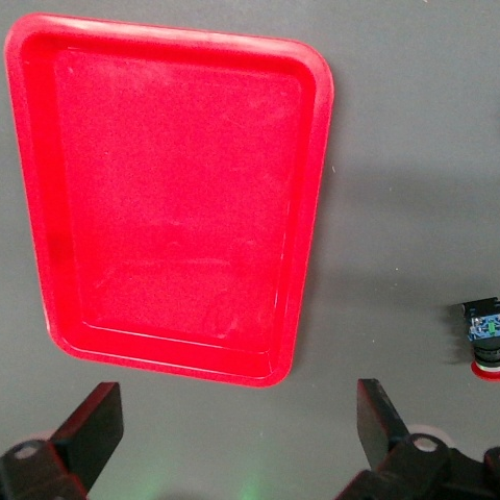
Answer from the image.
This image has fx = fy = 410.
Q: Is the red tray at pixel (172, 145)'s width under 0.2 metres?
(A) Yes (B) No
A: B
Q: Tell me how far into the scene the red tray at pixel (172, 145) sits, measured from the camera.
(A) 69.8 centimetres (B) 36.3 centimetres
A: B
